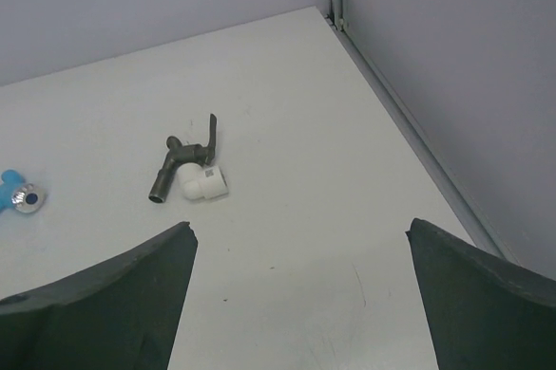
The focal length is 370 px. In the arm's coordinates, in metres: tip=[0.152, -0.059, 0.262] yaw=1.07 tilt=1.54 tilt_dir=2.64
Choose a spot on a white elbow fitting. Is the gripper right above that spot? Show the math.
White elbow fitting: pixel (200, 183)
Spot straight below the gripper: (329, 364)
Error right in the image ≈ -0.150 m
Error up in the image ≈ 0.201 m
Image right, in the arm's axes = (cos(yaw), sin(yaw)) = (cos(1.07), sin(1.07)) = (0.480, 0.877)
Image up, in the arm's axes = (-sin(yaw), cos(yaw)) = (-0.877, 0.480)
Move = error right × image right + error up × image up = -0.150 × (0.480, 0.877) + 0.201 × (-0.877, 0.480) = (-0.248, -0.035) m
Goal = tip + move = (0.152, -0.059) + (-0.248, -0.035) = (-0.096, -0.094) m
Distance to move = √((-0.248)² + (-0.035)²) = 0.250 m
Lined up (within 0.02 m)? 0.250 ≥ 0.02, so no
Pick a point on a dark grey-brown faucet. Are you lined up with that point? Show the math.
Dark grey-brown faucet: pixel (181, 155)
Spot straight below the gripper: (329, 364)
Error right in the image ≈ -0.187 m
Error up in the image ≈ 0.254 m
Image right, in the arm's axes = (cos(yaw), sin(yaw)) = (cos(1.07), sin(1.07)) = (0.480, 0.877)
Image up, in the arm's axes = (-sin(yaw), cos(yaw)) = (-0.877, 0.480)
Move = error right × image right + error up × image up = -0.187 × (0.480, 0.877) + 0.254 × (-0.877, 0.480) = (-0.313, -0.042) m
Goal = tip + move = (0.152, -0.059) + (-0.313, -0.042) = (-0.161, -0.101) m
Distance to move = √((-0.313)² + (-0.042)²) = 0.316 m
Lined up (within 0.02 m)? 0.316 ≥ 0.02, so no
